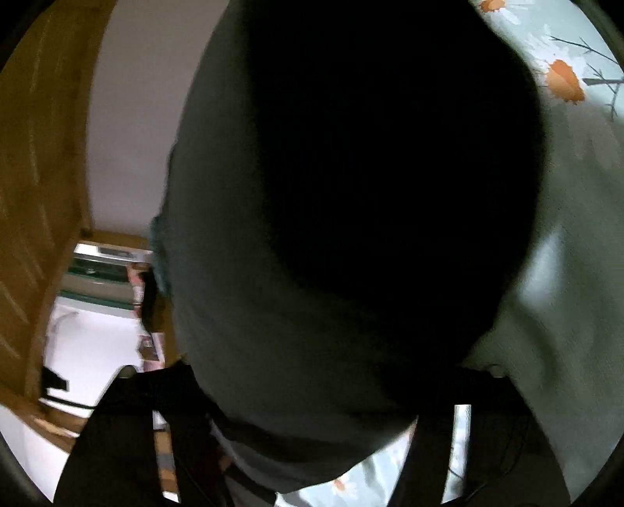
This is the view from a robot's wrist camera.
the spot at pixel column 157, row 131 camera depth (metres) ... 0.86
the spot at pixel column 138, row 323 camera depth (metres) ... 1.87
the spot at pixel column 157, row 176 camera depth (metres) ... 1.02
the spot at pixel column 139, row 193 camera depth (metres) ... 1.04
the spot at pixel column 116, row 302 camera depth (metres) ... 1.78
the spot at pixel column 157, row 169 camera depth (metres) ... 0.99
